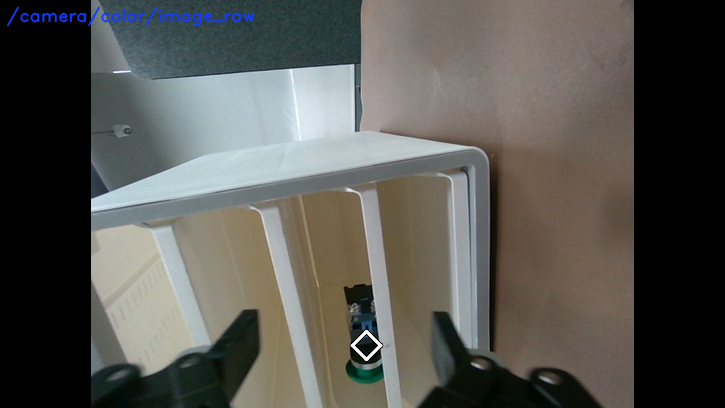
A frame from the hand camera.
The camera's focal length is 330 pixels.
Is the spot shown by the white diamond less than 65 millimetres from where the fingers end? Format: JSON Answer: {"value": false}
